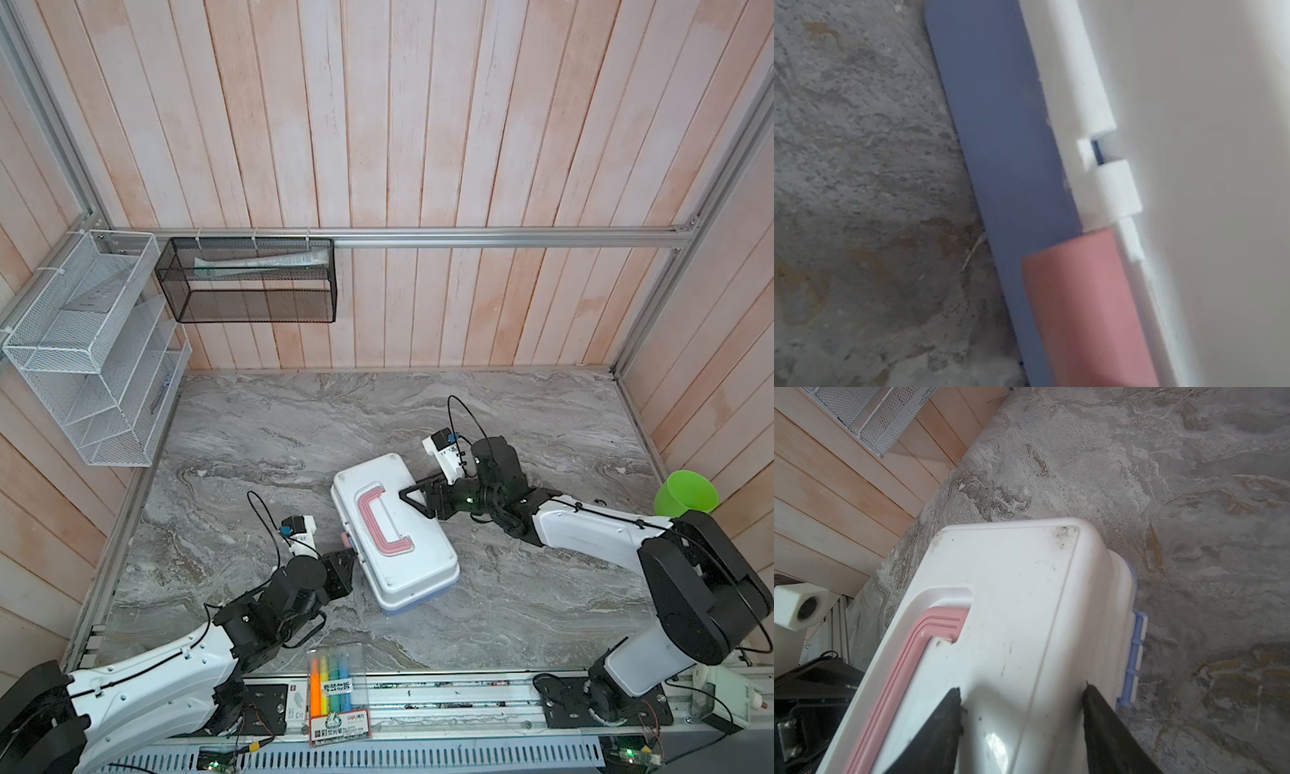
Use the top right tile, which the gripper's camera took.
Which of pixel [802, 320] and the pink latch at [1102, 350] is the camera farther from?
Pixel [802, 320].

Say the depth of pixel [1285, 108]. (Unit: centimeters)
7.7 centimeters.

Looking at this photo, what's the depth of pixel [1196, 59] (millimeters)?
89 millimeters.

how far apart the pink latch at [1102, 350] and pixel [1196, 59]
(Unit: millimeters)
60 millimeters.

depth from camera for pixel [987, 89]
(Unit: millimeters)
154 millimeters.

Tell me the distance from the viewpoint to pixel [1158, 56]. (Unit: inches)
3.8 inches.

